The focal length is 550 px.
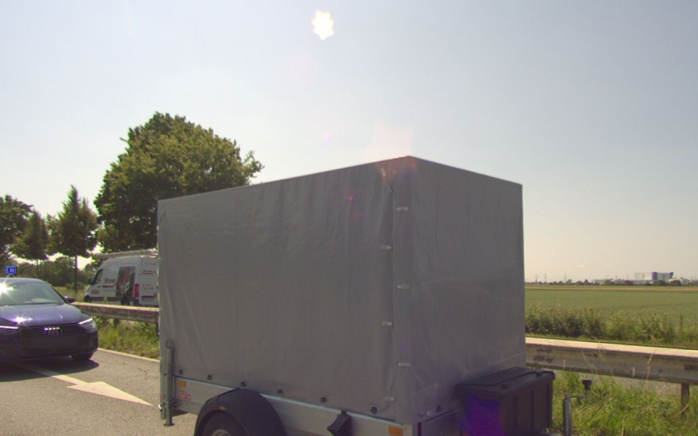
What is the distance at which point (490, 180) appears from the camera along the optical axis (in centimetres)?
348

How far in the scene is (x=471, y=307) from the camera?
3.20 metres

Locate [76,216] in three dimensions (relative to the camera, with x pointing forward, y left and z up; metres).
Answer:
(54.13, 25.89, 0.08)

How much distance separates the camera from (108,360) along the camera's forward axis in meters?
9.84

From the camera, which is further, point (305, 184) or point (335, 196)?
point (305, 184)

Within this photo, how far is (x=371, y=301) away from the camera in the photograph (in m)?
2.96

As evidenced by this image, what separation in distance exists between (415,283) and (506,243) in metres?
1.05

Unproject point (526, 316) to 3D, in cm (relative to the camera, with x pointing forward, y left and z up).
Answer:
(372, -122, -66)

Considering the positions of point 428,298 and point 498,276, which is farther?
point 498,276

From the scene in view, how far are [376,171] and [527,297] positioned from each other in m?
1.49

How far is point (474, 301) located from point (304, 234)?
43.1 inches

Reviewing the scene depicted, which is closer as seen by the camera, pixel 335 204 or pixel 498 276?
pixel 335 204

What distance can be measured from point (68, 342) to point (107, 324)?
5.40m

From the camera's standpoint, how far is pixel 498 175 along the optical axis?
141 inches

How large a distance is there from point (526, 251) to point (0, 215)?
7428 centimetres

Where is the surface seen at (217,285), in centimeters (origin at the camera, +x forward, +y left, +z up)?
(399, 94, -47)

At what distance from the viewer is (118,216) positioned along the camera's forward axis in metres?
36.6

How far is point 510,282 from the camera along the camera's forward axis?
3.59 metres

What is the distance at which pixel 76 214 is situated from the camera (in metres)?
54.1

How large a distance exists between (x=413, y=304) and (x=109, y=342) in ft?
33.7

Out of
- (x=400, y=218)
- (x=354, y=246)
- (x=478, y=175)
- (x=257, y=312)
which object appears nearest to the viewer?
(x=400, y=218)

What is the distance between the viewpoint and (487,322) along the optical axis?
11.0 ft

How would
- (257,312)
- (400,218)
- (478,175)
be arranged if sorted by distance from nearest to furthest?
(400,218) < (478,175) < (257,312)
